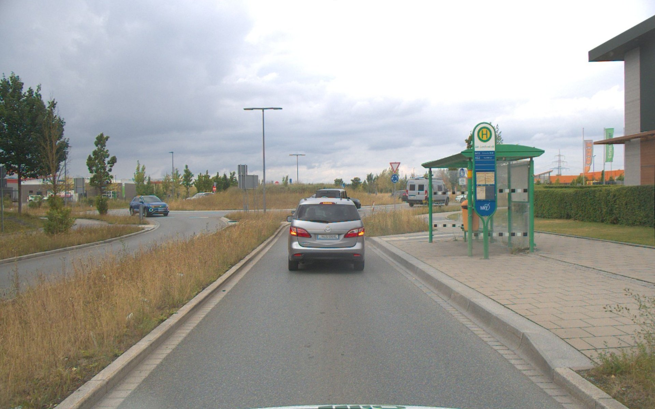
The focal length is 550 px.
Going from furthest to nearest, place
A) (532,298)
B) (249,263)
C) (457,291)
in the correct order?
(249,263)
(457,291)
(532,298)

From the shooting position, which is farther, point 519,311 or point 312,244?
point 312,244

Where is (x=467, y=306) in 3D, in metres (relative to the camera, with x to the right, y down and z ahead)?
(1.97, 1.47, 8.09)

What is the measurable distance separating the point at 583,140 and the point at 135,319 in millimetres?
79102

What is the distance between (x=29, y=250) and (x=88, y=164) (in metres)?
24.6

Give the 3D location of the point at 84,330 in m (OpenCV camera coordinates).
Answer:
(-2.59, 1.28, 5.74)

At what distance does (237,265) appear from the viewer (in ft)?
41.4

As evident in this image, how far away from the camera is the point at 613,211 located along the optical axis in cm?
2144

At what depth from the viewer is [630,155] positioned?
3120 cm

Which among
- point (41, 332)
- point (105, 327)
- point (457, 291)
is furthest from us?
point (457, 291)

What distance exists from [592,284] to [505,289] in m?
1.36

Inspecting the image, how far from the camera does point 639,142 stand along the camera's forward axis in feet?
99.2

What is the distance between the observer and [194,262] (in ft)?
35.1

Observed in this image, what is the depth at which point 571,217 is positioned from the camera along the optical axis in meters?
25.9

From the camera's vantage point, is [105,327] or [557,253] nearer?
[105,327]

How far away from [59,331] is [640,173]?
3182 cm

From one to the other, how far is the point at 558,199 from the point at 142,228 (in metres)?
21.6

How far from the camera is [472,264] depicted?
11558 mm

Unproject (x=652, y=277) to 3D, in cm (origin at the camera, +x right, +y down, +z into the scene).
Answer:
(509, 116, 877)

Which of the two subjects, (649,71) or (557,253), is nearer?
(557,253)

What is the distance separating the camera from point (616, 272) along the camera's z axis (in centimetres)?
945

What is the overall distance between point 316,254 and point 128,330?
5.88m

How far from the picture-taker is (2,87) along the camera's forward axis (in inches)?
1291
